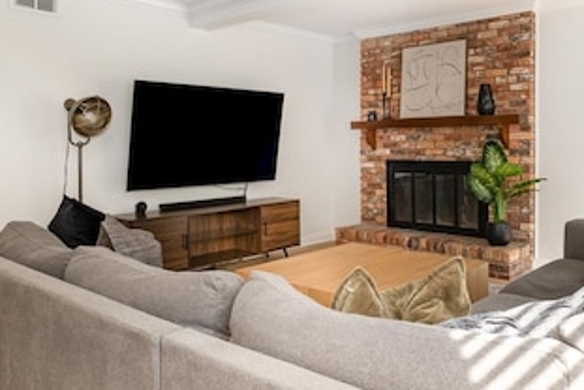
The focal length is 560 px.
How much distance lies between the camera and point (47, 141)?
4.44 meters

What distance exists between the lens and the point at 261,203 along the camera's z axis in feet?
17.6

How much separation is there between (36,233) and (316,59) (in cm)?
434

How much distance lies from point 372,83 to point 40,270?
14.8ft

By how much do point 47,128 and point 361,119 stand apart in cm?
319

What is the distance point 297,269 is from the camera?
3492 mm

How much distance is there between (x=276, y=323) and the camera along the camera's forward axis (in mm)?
1272

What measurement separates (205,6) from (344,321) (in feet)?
14.0

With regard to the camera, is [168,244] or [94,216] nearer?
[94,216]

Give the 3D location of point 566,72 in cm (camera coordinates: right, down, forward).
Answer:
(239, -107, 454)

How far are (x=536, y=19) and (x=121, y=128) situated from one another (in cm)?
375

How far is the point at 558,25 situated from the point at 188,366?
14.9 feet

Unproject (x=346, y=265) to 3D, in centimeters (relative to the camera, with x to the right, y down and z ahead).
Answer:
(36, 43, 353)

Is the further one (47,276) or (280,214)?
(280,214)

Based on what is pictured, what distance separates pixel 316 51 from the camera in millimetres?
6282

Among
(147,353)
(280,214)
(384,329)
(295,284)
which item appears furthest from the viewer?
(280,214)

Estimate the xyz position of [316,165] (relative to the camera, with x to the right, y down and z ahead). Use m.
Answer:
(0.30, -0.35, 6.36)

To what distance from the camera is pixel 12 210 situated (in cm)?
430

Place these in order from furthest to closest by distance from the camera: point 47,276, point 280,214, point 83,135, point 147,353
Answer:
point 280,214 → point 83,135 → point 47,276 → point 147,353

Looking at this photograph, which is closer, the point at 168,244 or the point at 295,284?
the point at 295,284

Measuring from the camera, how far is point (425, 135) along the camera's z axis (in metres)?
5.59

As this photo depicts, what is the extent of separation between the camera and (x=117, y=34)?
471cm

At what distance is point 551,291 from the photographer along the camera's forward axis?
2637 millimetres
